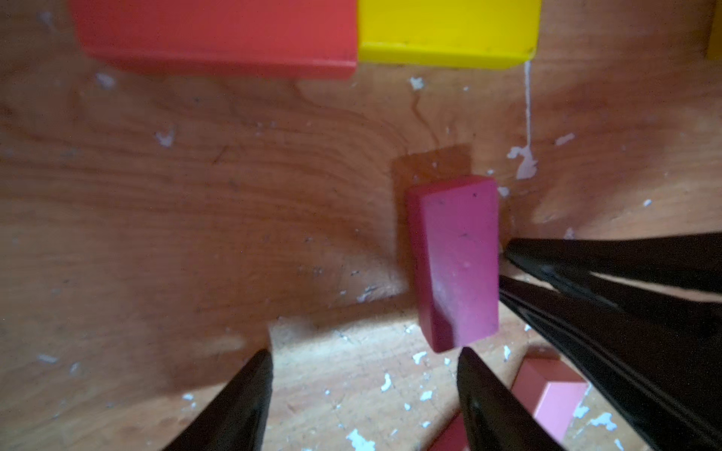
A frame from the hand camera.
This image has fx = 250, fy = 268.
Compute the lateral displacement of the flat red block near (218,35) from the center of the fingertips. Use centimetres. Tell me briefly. About 3.4 cm to the left, I think.
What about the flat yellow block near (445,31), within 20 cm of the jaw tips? yes
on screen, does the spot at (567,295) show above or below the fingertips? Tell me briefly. The spot at (567,295) appears above the fingertips in the camera image.
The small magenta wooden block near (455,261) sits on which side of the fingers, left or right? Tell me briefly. That's right.
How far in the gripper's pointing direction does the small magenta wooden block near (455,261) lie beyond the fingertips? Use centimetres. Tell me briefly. Close to 0.9 cm.
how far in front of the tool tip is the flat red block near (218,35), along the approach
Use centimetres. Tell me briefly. Something like 0.8 cm.
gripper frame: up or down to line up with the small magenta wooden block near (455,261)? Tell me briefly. Go up.
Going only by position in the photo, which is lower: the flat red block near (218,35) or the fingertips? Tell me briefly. In the photo, the fingertips appear lower than the flat red block near (218,35).
